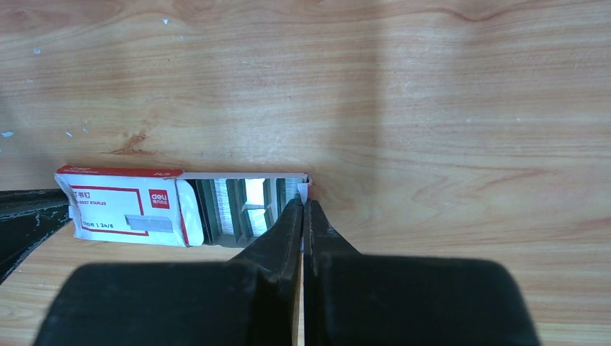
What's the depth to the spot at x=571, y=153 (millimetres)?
123 mm from the camera.
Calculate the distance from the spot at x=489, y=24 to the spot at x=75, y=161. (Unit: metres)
They're about 0.203 m apart.
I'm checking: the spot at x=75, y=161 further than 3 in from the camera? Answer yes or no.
yes
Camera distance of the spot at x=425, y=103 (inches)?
4.9 in from the camera.
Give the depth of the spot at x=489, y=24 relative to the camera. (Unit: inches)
About 4.4 in from the camera.
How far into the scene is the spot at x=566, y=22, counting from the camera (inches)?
It's roughly 4.2 in from the lens.
